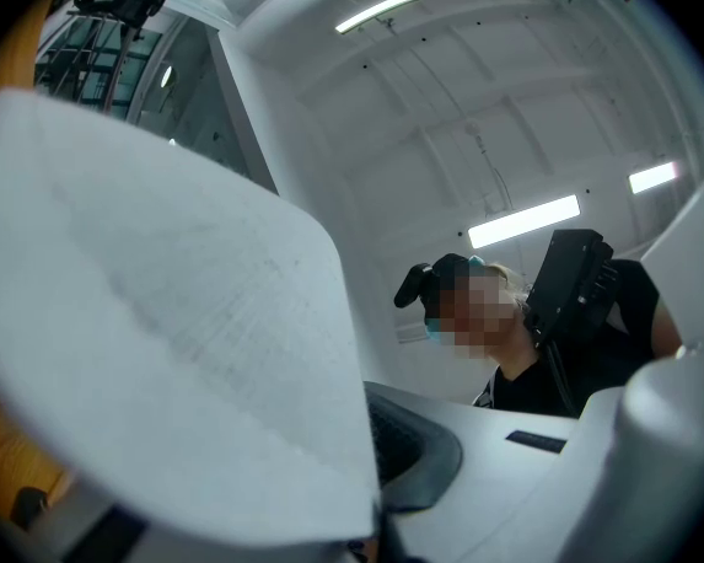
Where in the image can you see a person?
[519, 354]

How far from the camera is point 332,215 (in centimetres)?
197.9

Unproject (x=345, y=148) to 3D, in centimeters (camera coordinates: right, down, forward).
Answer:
(-7.5, -184.3, 225.7)

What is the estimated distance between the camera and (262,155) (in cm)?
124.8

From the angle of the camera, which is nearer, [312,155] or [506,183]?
[506,183]

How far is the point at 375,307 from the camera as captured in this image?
2.24 meters

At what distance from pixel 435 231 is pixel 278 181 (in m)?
1.82

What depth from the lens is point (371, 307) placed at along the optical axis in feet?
7.13

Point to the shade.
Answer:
(162, 318)

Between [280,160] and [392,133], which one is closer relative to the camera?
[280,160]

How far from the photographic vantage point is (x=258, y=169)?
50.50 inches

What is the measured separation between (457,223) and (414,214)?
0.53 m

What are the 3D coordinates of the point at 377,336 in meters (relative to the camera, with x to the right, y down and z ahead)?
(0.305, 0.643, 2.110)

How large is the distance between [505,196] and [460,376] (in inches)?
90.29

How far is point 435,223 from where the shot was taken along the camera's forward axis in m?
2.13

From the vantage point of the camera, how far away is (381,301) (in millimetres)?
2402

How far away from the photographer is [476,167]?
5.452 feet

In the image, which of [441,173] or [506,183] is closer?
[506,183]

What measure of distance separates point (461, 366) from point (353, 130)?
3.54 metres
